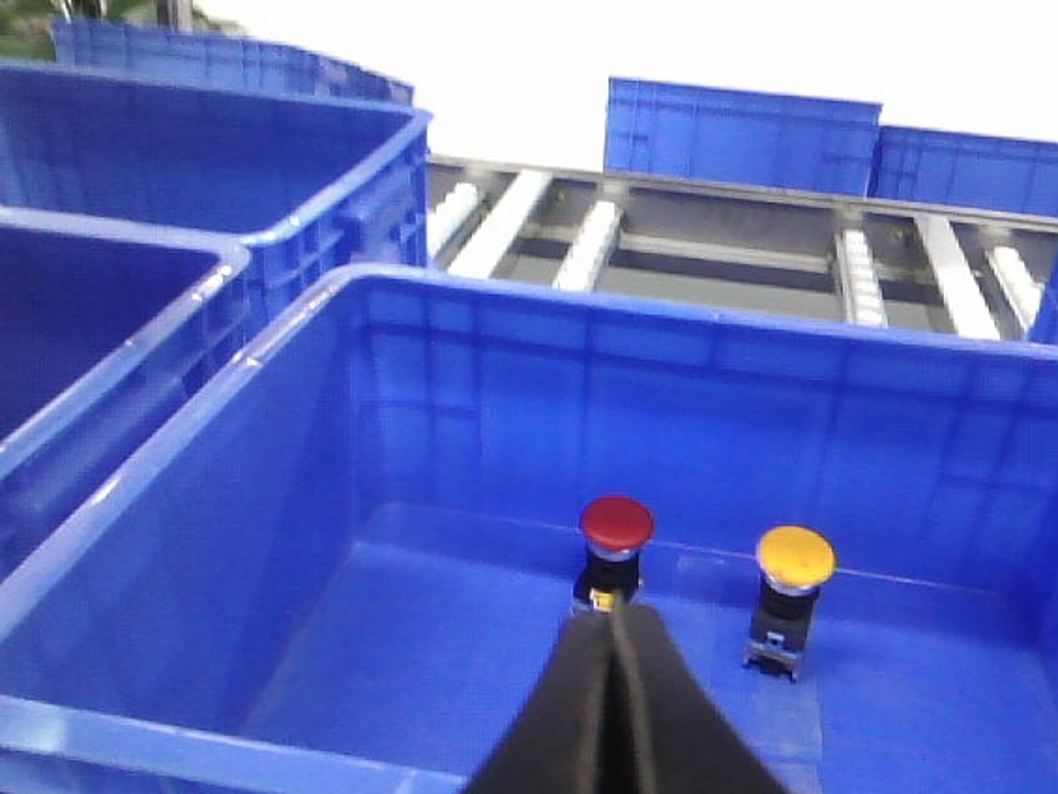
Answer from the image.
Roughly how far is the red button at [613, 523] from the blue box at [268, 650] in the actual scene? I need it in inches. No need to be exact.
7 in
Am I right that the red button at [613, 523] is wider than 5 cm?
No
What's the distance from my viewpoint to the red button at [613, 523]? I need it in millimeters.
484 mm
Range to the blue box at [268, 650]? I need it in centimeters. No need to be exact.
46 cm
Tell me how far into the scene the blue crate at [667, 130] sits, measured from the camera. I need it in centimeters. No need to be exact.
150 cm
